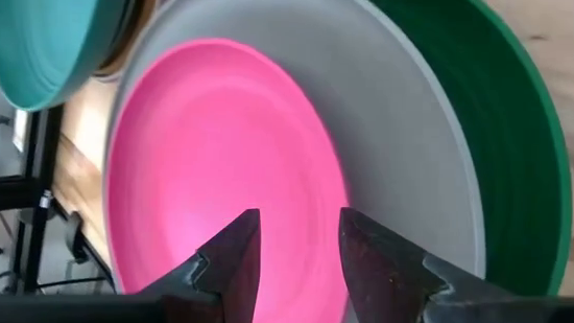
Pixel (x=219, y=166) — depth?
From the viewpoint of this photo, pixel (x=219, y=166) is 222 mm away.

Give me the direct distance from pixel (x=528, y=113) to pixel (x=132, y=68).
Straight-line distance, pixel (x=528, y=113) to pixel (x=132, y=68): 254 mm.

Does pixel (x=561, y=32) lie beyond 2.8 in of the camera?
yes

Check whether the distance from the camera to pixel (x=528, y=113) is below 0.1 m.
no

